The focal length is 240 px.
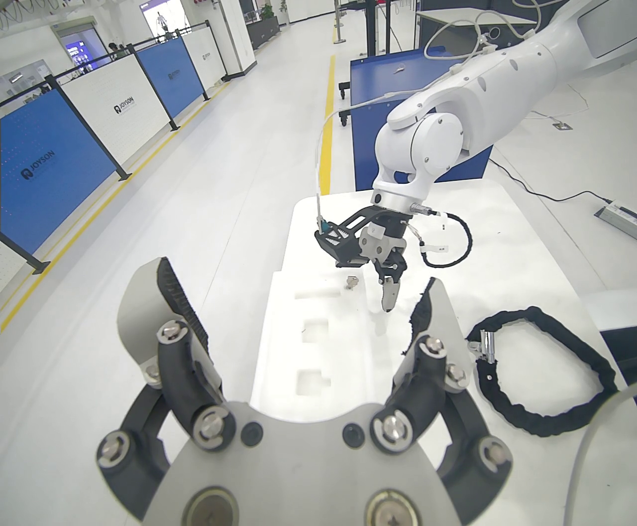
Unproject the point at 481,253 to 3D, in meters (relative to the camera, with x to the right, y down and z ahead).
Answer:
(0.392, -0.030, 0.515)

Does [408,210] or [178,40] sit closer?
[408,210]

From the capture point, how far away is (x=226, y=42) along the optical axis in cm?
468.9

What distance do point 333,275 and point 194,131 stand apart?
388.9cm

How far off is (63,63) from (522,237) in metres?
6.212

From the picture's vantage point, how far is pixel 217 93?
458.3cm

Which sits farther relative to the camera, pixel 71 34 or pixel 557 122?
pixel 71 34

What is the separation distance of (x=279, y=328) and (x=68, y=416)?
141.2cm

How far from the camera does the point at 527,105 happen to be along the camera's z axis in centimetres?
28.0

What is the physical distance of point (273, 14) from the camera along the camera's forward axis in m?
5.555

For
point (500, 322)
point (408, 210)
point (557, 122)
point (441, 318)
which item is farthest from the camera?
point (557, 122)

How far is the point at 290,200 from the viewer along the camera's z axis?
71.78 inches

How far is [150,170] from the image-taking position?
2.819 meters

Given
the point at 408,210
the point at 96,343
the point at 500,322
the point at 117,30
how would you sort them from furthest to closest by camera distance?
the point at 117,30 > the point at 96,343 > the point at 500,322 > the point at 408,210

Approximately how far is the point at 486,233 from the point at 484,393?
0.375m

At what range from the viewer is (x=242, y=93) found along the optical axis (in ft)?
13.589

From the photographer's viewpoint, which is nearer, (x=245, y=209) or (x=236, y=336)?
(x=236, y=336)

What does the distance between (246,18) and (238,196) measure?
6463 millimetres

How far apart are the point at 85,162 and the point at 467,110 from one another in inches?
135.18

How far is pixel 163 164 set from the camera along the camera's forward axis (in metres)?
2.827

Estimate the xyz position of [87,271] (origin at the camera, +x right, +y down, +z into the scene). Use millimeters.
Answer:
(-1702, 34, 1785)

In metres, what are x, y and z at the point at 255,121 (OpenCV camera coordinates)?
(-0.653, -1.928, 3.102)

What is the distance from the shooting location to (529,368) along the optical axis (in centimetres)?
35.5
